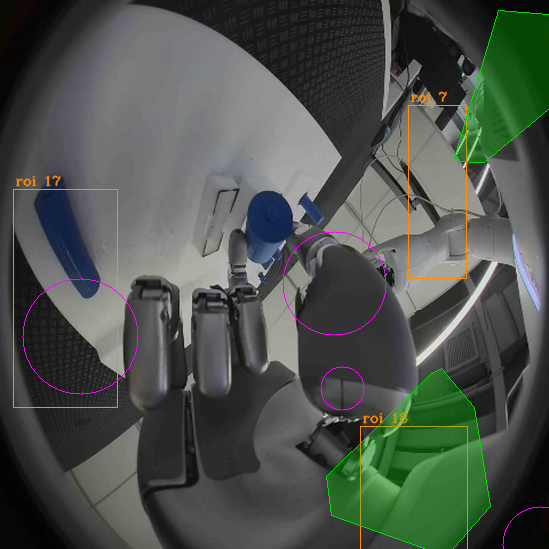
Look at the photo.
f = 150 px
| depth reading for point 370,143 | 15.4 inches |
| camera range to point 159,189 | 2.6 inches |
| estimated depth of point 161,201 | 2.9 inches |
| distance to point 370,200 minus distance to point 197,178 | 40.3 inches |
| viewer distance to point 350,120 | 6.8 inches |
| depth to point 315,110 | 4.4 inches |
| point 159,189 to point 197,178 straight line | 1.0 inches |
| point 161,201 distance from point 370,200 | 57.5 inches |
